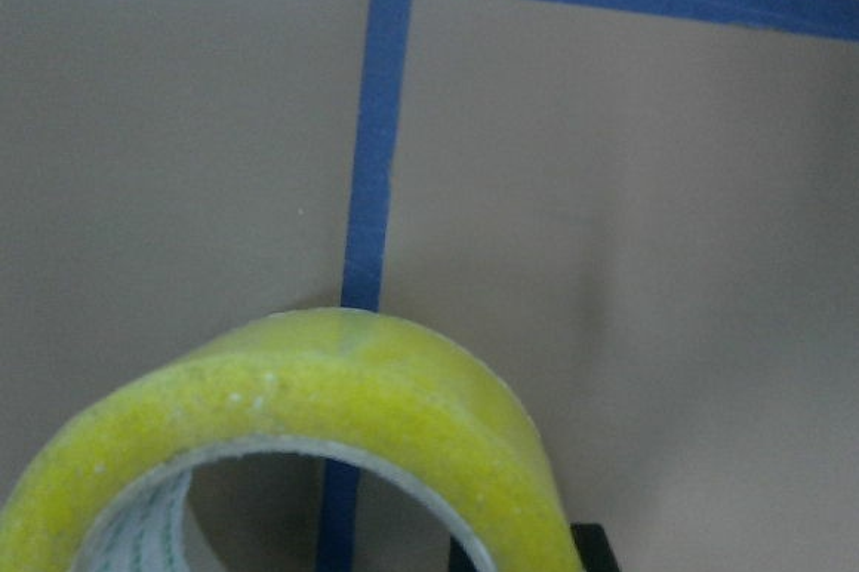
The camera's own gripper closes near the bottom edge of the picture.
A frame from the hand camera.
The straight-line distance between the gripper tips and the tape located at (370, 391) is 7.2 centimetres.
